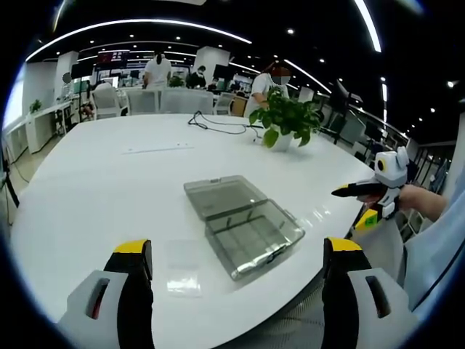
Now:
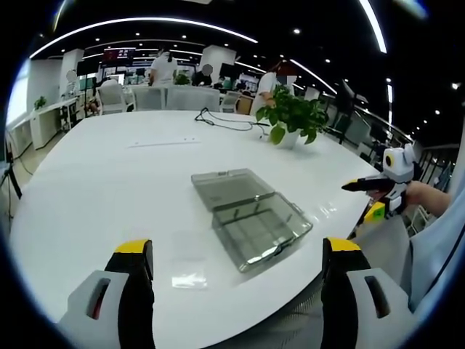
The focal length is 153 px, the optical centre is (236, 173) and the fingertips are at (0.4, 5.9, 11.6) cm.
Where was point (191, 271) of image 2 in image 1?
[185, 278]
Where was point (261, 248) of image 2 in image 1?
[254, 255]
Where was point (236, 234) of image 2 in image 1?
[228, 243]
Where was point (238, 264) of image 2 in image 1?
[231, 272]
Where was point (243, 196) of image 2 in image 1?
[234, 205]
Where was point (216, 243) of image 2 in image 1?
[209, 251]
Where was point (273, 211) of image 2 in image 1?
[266, 217]
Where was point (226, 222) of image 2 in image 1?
[219, 230]
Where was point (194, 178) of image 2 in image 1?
[186, 186]
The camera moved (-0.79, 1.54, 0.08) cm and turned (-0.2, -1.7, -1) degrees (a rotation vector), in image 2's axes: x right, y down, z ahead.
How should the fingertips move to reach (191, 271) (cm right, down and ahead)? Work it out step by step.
Same point in image 1: (185, 278)
Lens distortion: too large to triangulate
Estimated depth: about 18.7 cm
Right of the camera: about -6.7 cm
Down from the camera: about 14.5 cm
Offset = (right, down, depth) - fingertips = (-6.7, 14.5, 18.7) - (0.4, 5.9, 11.6) = (-7.1, 8.6, 7.1) cm
Between the fingers? no
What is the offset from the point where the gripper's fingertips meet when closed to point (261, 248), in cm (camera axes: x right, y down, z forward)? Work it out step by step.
Same point in image 1: (254, 255)
Lens distortion: too large to triangulate
Estimated depth: about 24.9 cm
Right of the camera: about 4.6 cm
Down from the camera: about 13.4 cm
Offset = (right, down, depth) - fingertips = (4.6, 13.4, 24.9) - (0.4, 5.9, 11.6) = (4.2, 7.5, 13.3) cm
Between the fingers? no
